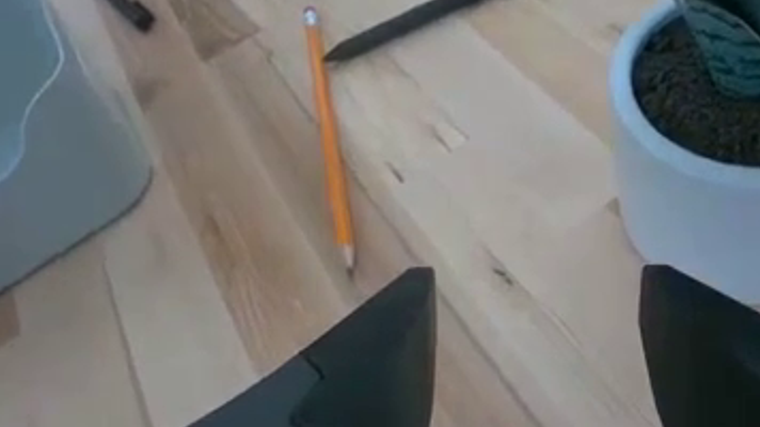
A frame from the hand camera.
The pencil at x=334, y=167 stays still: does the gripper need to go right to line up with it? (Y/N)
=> N.
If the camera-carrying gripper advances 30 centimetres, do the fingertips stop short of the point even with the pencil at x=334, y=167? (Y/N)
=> N.
